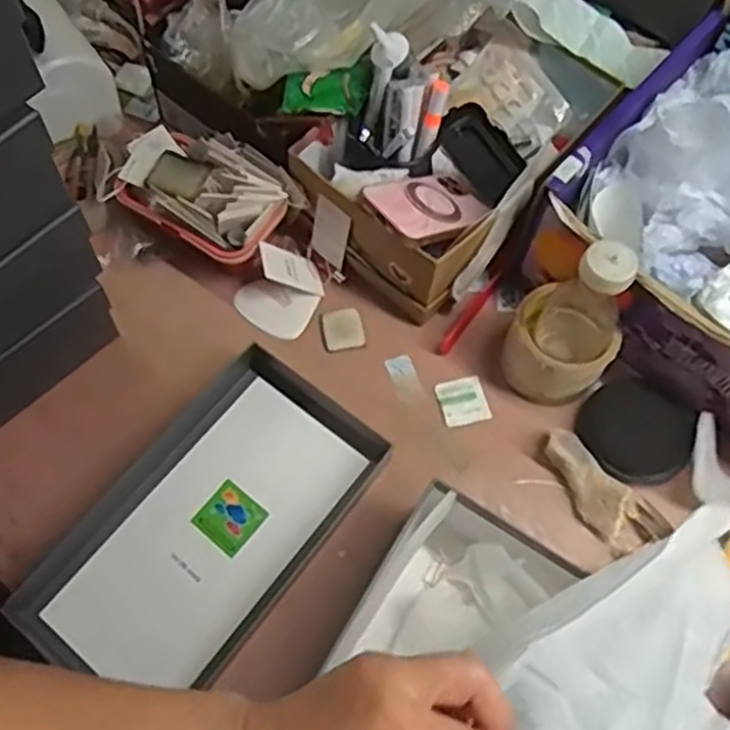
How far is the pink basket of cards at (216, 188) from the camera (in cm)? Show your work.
Edge pixels: (127, 147), (271, 234)
Physical span ≈ 16.8 cm
Span in pixels = sqrt((271 - 127)^2 + (234 - 147)^2) = 168 px
Focal length ≈ 780 px
Depth = focal length * physical span / span in pixels = 780 * 16.8 / 168 = 78.0 cm
